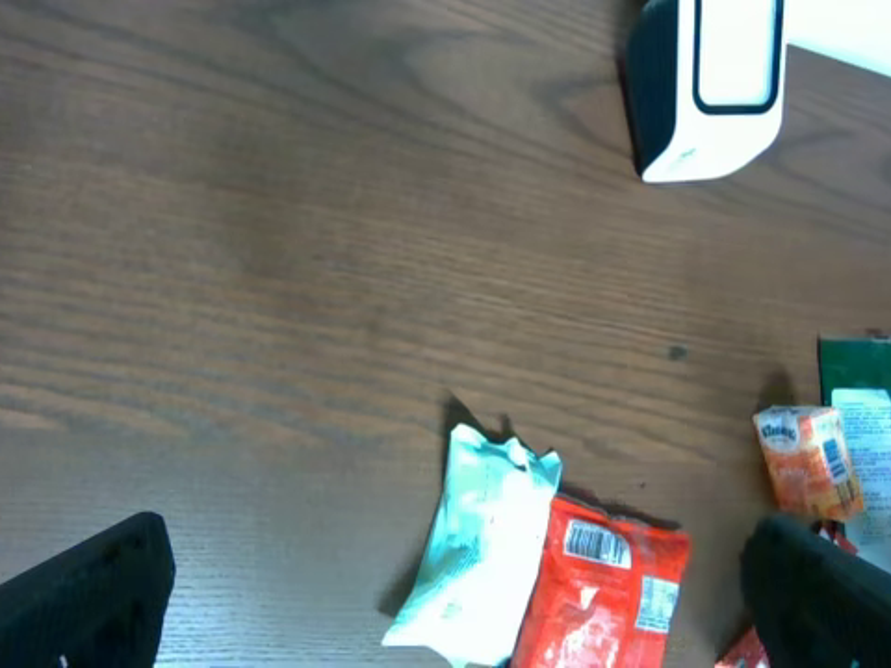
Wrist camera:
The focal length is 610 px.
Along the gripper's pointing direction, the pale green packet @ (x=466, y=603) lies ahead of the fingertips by 16.5 centimeters.
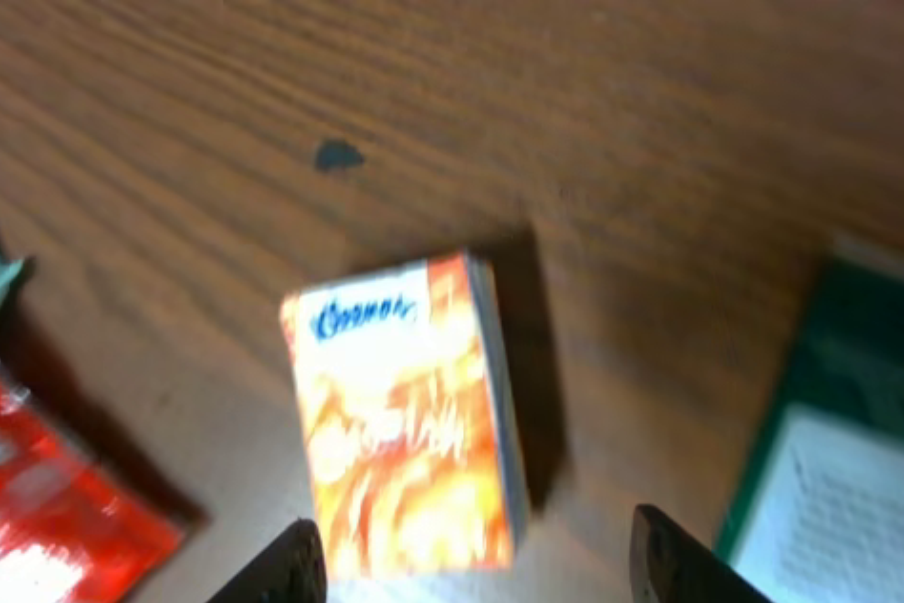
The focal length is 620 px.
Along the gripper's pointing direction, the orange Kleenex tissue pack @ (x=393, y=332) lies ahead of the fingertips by 6.5 centimeters.
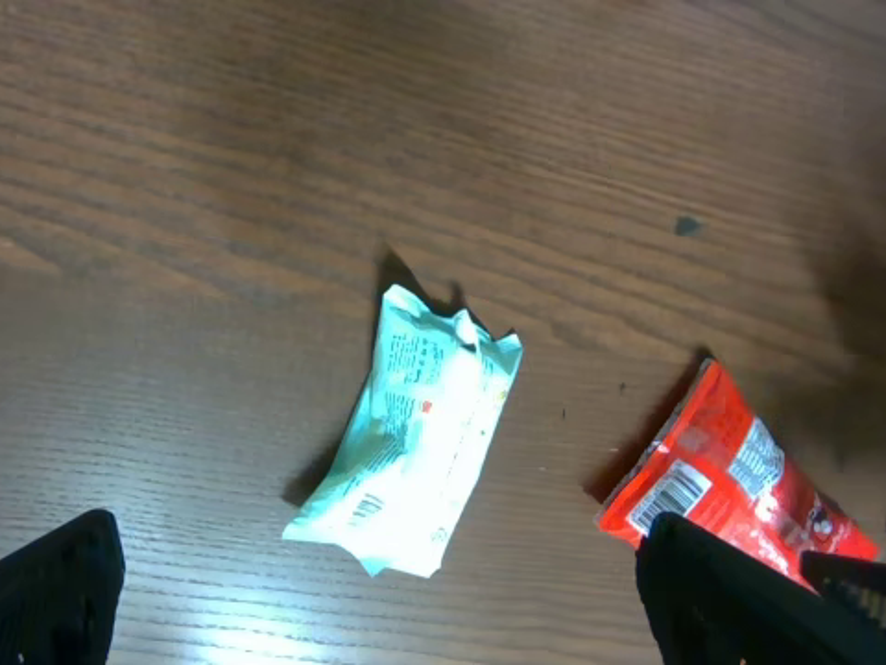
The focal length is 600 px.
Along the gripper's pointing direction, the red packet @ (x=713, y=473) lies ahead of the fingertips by 17.6 centimeters.
